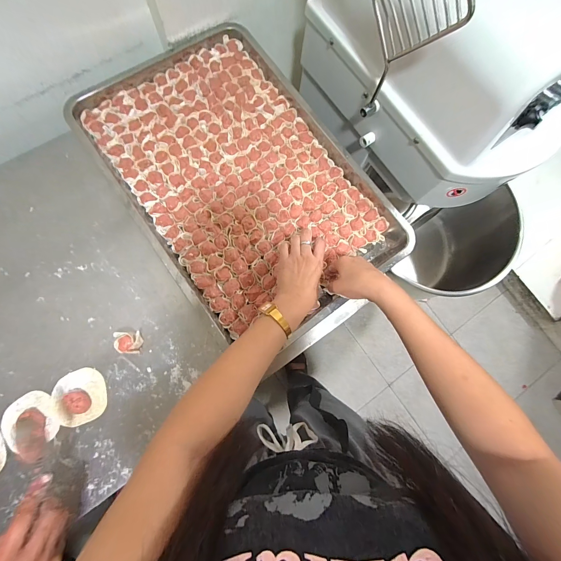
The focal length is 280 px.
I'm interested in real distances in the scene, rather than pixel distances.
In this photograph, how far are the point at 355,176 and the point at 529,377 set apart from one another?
4.884 ft

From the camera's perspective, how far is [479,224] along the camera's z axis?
0.89 meters

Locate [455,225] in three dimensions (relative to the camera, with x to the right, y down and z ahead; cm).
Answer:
(64.5, -20.1, 102.0)

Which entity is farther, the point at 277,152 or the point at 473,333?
the point at 473,333

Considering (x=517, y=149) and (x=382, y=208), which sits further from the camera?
(x=517, y=149)

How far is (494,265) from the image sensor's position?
0.84 metres

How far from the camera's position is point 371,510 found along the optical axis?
0.19 metres

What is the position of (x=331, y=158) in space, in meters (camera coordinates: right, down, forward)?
(0.100, -0.240, 0.546)

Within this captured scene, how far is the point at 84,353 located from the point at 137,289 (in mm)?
134

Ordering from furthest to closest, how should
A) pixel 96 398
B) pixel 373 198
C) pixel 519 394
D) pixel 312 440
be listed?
pixel 519 394 > pixel 373 198 > pixel 96 398 > pixel 312 440

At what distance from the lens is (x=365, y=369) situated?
4.132ft

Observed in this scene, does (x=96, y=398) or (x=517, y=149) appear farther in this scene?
(x=517, y=149)

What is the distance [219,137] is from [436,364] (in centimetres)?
51.6

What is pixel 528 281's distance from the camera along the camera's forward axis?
1.32 meters

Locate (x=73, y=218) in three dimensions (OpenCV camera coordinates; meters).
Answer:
(-0.376, -0.112, 0.502)

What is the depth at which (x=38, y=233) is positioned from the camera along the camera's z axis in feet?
1.61

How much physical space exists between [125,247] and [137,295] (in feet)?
0.30

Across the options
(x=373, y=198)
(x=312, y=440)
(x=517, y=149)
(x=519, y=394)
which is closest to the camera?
(x=312, y=440)

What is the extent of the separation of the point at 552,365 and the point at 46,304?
1.96 metres

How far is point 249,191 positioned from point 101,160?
262 millimetres

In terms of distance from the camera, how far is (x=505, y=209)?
2.622 ft

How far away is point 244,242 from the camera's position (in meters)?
0.49

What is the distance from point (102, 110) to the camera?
0.51 meters
